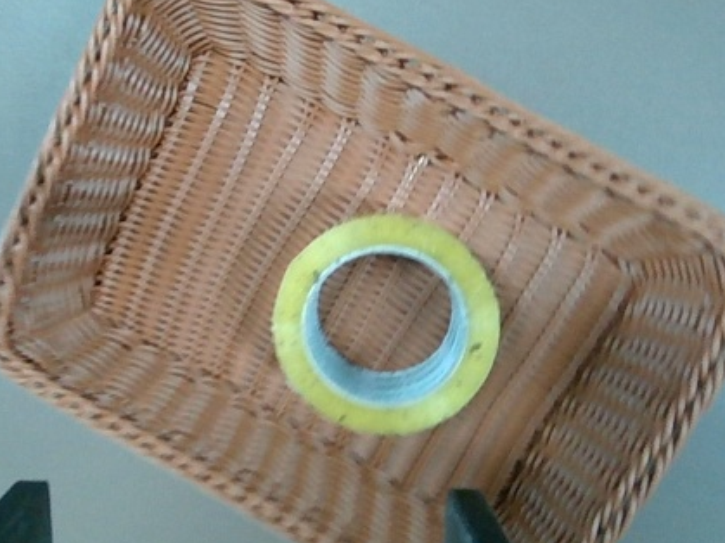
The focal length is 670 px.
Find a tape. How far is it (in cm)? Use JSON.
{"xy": [364, 400], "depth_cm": 34.4}
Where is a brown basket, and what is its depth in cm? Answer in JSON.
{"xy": [237, 116], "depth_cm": 37.8}
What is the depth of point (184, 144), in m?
0.385
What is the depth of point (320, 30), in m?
0.313
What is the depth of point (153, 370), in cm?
39.0
